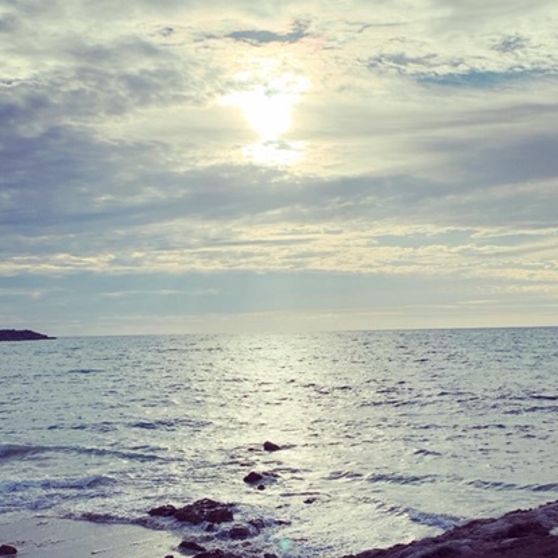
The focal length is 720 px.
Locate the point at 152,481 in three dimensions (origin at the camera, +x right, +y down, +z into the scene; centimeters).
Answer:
(-544, 878, 3039)

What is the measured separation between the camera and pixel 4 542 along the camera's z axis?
21.3m

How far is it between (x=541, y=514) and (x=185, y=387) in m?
60.1

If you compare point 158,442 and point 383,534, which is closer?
point 383,534

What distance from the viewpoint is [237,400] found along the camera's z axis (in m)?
63.2

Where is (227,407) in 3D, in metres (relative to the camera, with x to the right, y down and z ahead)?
(-4.22, 10.53, 57.75)

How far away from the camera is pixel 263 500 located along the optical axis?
1045 inches

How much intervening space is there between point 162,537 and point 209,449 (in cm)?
1648

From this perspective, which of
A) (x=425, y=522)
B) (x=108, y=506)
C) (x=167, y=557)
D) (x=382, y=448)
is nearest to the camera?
(x=167, y=557)

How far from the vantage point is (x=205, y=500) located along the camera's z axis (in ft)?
82.9

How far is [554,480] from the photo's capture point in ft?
86.7

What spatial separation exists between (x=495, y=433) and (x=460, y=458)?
7.04 meters

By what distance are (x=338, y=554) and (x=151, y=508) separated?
28.3 ft

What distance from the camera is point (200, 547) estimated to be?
2034cm

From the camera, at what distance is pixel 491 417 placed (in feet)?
144

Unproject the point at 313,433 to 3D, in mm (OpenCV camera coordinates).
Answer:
(2096, 9448, 43166)

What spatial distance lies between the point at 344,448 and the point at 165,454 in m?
9.33

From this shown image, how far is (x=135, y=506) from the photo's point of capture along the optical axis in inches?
1022

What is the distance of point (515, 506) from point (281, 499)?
27.7ft

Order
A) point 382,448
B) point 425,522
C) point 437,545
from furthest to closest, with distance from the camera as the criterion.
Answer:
point 382,448, point 425,522, point 437,545

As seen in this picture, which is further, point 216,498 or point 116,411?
point 116,411

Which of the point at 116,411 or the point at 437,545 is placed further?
the point at 116,411

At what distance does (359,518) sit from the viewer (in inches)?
905
